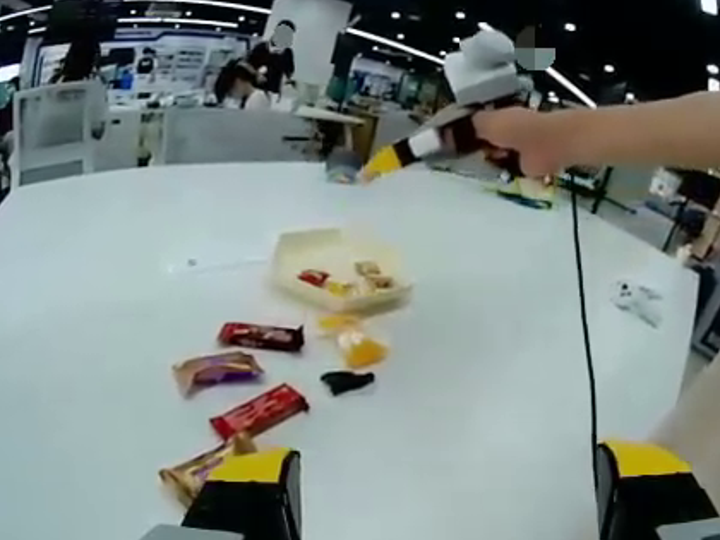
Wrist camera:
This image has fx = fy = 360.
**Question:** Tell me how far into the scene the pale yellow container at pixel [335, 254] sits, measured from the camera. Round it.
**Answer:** 60 cm

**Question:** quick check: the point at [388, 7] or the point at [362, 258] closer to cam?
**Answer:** the point at [362, 258]

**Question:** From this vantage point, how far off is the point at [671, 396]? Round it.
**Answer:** 38 cm

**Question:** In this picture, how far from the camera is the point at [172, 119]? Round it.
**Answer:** 96 cm

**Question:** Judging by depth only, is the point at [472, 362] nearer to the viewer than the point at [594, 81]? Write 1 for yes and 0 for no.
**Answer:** 1

